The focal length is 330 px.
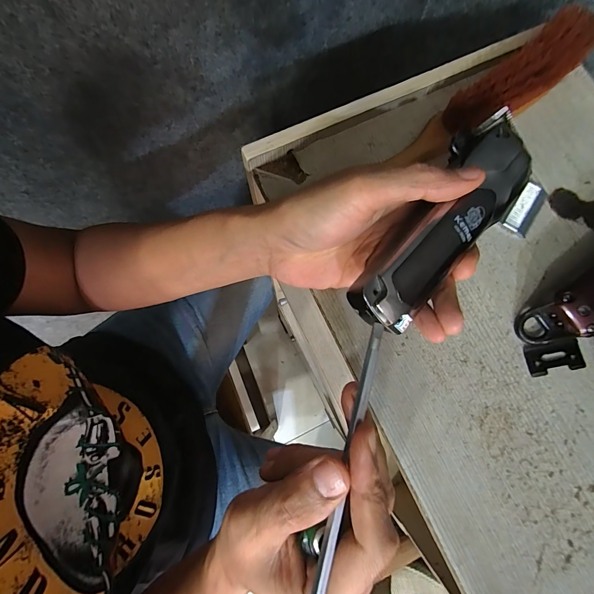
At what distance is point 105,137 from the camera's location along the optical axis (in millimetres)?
456

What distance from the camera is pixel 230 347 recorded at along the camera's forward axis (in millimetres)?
594

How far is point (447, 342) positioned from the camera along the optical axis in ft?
0.791

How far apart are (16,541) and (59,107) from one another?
43.7cm

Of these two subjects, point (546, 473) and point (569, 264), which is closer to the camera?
point (546, 473)

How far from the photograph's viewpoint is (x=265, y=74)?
48.8cm

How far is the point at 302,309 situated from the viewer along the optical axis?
521 mm

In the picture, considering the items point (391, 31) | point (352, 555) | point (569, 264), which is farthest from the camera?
point (391, 31)

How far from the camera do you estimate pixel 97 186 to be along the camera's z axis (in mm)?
527

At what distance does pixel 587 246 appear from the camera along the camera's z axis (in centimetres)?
25.5

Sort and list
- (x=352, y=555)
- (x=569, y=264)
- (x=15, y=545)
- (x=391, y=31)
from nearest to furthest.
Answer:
(x=352, y=555) → (x=15, y=545) → (x=569, y=264) → (x=391, y=31)

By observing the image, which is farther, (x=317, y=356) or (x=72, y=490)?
(x=317, y=356)

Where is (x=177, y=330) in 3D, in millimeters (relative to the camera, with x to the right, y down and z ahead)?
(-195, 55, 531)

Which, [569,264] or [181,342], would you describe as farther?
[181,342]

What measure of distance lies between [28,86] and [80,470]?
0.400 m

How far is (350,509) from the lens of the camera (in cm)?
15.1

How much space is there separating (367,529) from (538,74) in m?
0.325

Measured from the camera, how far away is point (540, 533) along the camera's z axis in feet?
0.705

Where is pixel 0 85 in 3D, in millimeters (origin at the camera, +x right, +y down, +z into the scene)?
(-312, -223, 344)

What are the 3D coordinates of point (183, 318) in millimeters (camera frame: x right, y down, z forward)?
(-187, 36, 540)

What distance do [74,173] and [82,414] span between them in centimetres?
38.0

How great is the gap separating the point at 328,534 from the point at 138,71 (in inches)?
19.72

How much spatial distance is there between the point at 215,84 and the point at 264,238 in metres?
0.373
